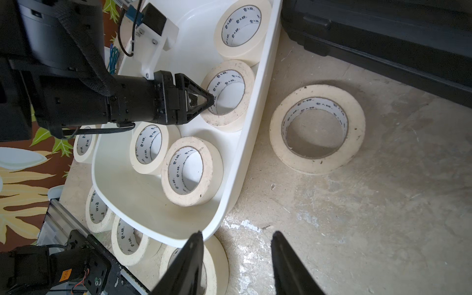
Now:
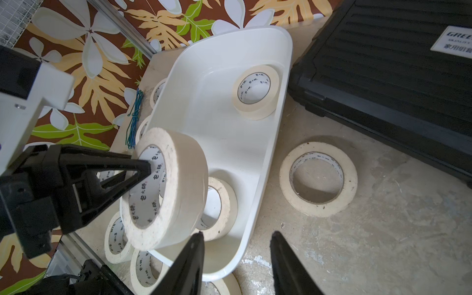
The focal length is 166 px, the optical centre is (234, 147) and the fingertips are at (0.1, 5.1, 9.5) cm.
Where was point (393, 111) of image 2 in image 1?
[424, 26]
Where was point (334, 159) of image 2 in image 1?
[337, 104]
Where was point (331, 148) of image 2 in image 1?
[335, 90]
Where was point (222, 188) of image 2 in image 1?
[204, 148]
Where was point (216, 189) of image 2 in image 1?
[197, 149]
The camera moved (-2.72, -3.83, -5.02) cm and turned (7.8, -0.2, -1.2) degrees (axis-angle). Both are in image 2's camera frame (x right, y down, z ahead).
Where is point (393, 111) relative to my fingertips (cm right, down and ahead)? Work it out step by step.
Match in image 1: (424, 26)
Lens distortion: small
Without the rotation = (424, 26) rotated by (-7.8, 0.2, 1.2) degrees = (412, 61)
Parallax in y = 61 - 111 = -50 px
Pixels from centre = 61 - 147 = -86 px
Depth = (focal length * move down - pixels from centre * move ahead) / parallax = (166 * (-3.83) - (-86) * (-5.02)) / (-50) = (-635.78 - 431.72) / (-50) = -1067.5 / (-50) = 21.4 cm
Right of the camera ≈ 20.6 cm
Down from the camera ≈ -4.2 cm
Offset = (right, down, depth) - fingertips = (20.6, -4.2, 21.4) - (0.1, 5.1, 9.5) = (20.5, -9.3, 11.9) cm
Between the fingers? no
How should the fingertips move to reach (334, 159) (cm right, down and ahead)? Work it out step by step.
Match in image 1: (337, 104)
Lens distortion: small, but non-square pixels can throw off triangulation
Depth ≈ 26.9 cm
Right of the camera = (x - centre x) * depth / focal length = (334 - 234) * 26.9 / 166 = 16.2 cm
Down from the camera = (y - centre y) * depth / focal length = (159 - 147) * 26.9 / 166 = 1.9 cm
Offset = (right, down, depth) - fingertips = (16.2, 1.9, 26.9) - (0.1, 5.1, 9.5) = (16.1, -3.2, 17.4) cm
Between the fingers? no
